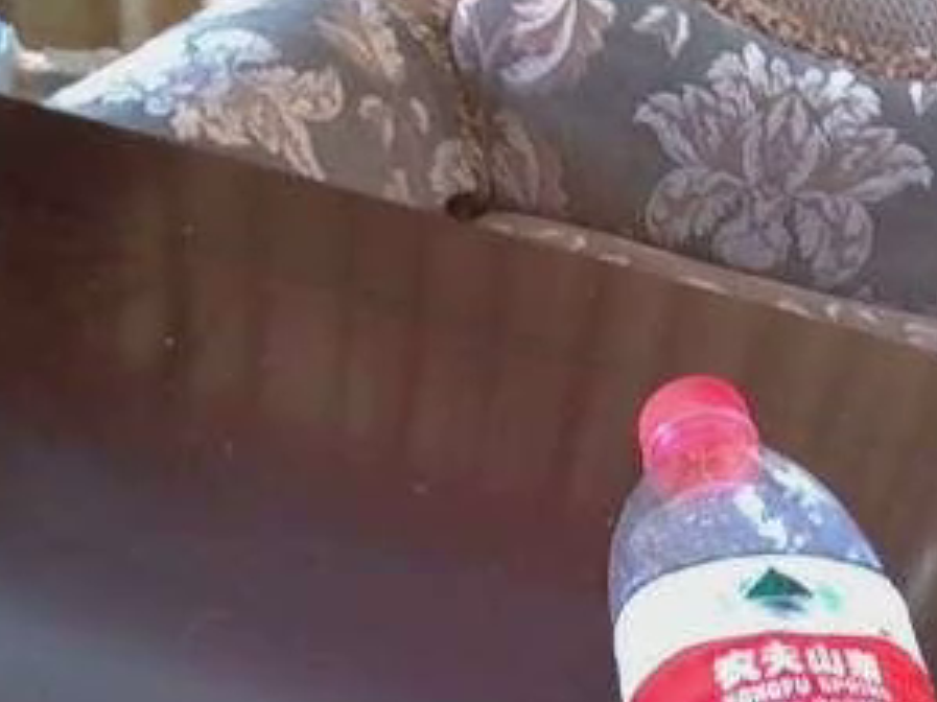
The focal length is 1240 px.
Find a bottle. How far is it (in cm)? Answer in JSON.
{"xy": [778, 694], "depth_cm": 24.3}
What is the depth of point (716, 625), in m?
0.262
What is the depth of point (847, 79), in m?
1.319
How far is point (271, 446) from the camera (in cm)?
37.4
